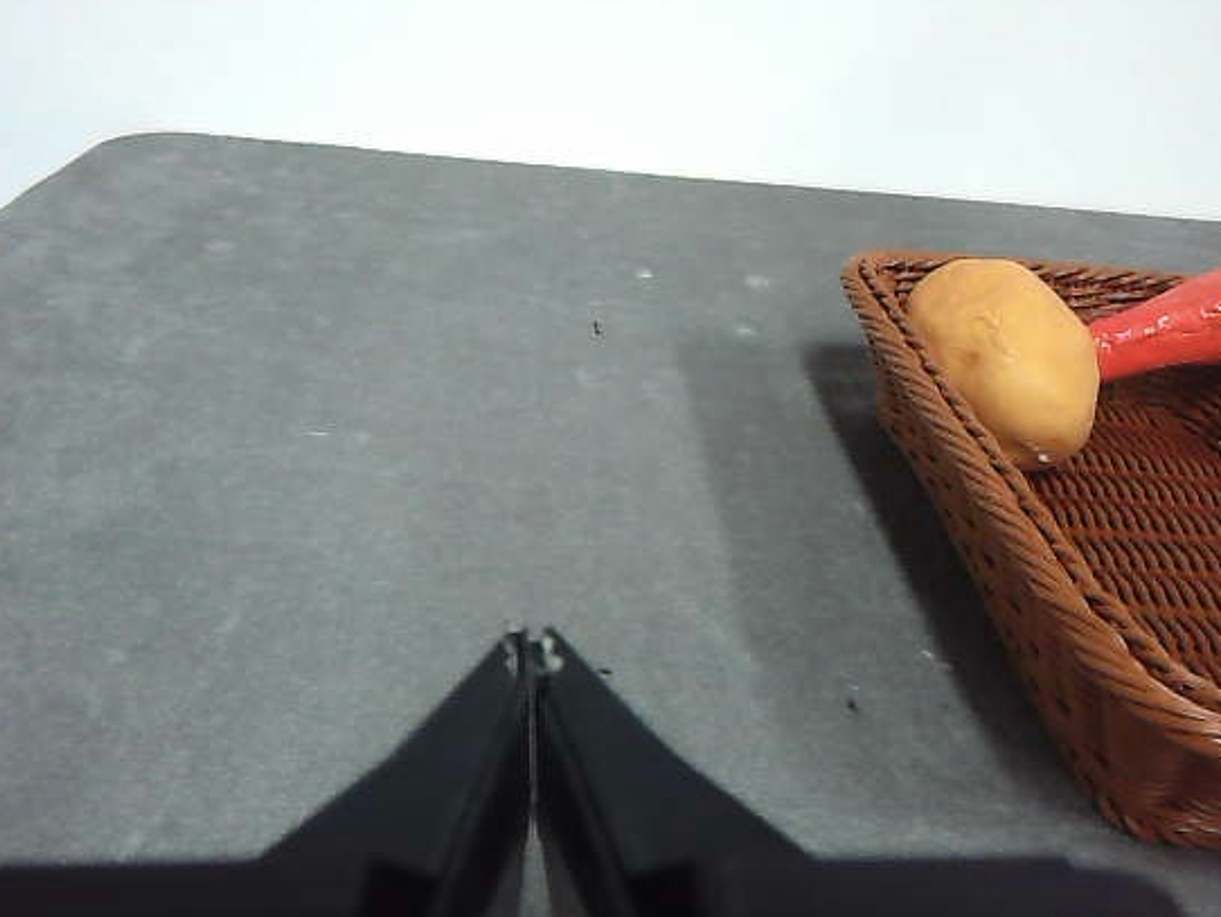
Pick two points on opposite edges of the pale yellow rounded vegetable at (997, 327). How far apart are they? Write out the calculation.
Actual size ~ 8.5 cm
Edges: (949, 264), (1084, 441)
Size in the image = sqrt((1084 - 949)**2 + (441 - 264)**2) = 223 px
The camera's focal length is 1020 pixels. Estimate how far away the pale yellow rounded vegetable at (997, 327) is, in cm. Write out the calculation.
Depth = focal length * actual size / size in the image = 1020 * 8.5 / 223 = 38.9 cm
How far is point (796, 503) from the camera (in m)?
0.39
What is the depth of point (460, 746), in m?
0.10
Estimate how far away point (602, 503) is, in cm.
38.1
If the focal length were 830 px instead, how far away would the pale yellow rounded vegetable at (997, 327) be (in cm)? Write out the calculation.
Depth = focal length * actual size / size in the image = 830 * 8.5 / 223 = 31.6 cm
